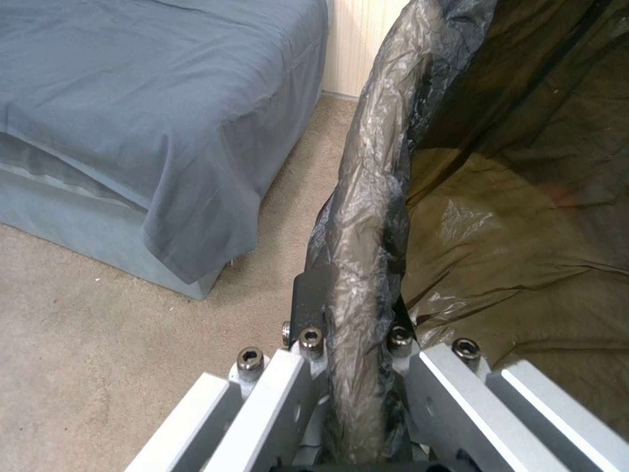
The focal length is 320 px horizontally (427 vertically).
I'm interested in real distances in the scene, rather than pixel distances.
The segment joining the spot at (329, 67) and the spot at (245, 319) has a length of 29 inches.
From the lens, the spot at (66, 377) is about 20 inches away.
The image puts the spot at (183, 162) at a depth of 16 inches.
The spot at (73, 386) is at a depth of 20 inches.
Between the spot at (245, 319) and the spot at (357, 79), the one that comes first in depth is the spot at (245, 319).
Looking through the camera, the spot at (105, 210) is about 21 inches away.
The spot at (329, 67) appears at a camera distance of 42 inches.
